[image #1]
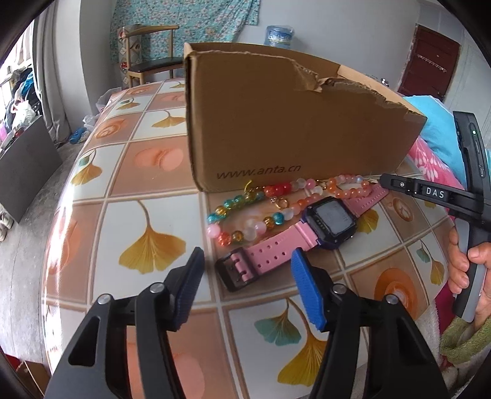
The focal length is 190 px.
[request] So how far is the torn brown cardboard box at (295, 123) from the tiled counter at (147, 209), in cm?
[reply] ~13.6 cm
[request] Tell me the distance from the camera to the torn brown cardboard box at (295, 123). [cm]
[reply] ~12.6 cm
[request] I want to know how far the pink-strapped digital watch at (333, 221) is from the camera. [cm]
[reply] ~13.9 cm
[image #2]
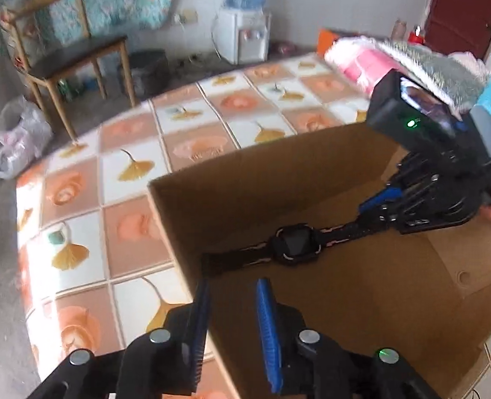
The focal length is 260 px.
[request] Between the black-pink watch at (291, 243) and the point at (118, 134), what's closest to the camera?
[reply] the black-pink watch at (291, 243)
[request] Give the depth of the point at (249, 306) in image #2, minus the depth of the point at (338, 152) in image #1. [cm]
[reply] 5.3 cm
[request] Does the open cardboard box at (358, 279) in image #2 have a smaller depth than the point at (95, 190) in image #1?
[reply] nope
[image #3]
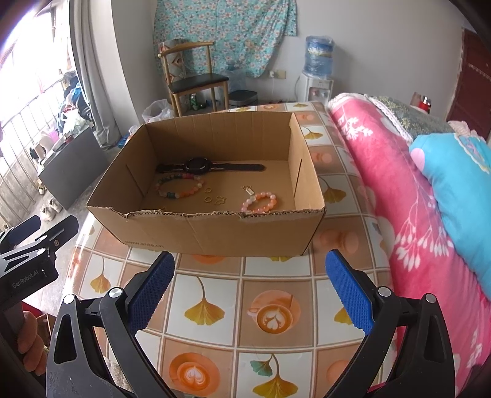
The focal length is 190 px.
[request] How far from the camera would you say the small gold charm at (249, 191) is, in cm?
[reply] ~33.4 cm
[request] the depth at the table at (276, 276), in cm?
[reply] ~24.5 cm
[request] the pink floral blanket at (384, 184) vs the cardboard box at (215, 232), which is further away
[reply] the pink floral blanket
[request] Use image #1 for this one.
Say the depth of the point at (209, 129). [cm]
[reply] ~11.3 cm
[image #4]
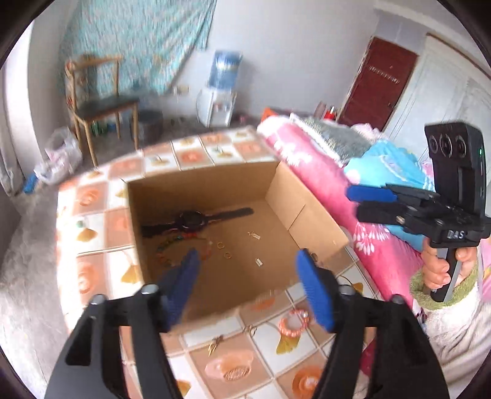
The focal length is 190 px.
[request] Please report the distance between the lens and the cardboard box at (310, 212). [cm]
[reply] ~33.4 cm
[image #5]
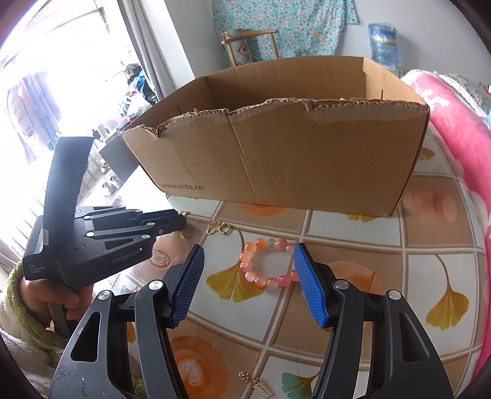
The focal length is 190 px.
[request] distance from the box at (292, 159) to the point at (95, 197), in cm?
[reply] ~207.4 cm
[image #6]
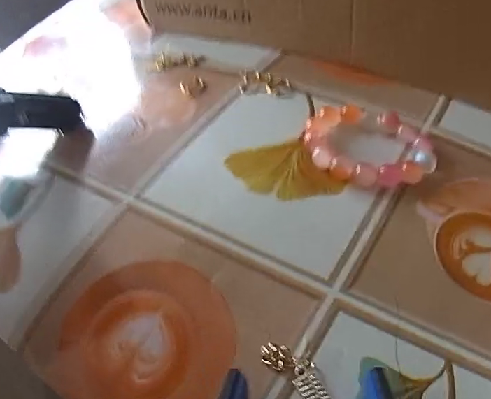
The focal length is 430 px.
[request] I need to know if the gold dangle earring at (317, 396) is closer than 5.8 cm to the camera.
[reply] nope
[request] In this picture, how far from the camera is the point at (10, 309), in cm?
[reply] ~15.9 cm
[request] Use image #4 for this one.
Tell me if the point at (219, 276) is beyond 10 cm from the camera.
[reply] yep
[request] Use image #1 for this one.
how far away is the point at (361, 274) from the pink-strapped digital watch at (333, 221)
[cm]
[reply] ~5.2 cm
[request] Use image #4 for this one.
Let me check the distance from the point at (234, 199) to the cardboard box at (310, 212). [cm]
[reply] ~15.7 cm
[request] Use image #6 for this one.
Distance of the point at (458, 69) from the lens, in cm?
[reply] ~19.3 cm
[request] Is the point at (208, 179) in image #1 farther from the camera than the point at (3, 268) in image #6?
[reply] nope
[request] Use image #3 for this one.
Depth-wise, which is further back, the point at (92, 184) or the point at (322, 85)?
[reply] the point at (322, 85)
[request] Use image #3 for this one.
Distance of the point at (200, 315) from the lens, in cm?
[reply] ~21.0 cm
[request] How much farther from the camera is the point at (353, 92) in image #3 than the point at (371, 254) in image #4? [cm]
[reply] 114.1 cm
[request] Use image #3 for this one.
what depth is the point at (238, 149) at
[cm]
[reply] ~37.0 cm
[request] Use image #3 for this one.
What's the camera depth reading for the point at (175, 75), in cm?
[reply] ~132.1 cm
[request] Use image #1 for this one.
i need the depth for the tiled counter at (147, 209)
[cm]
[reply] ~14.4 cm
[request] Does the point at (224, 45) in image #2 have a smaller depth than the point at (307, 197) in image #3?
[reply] nope
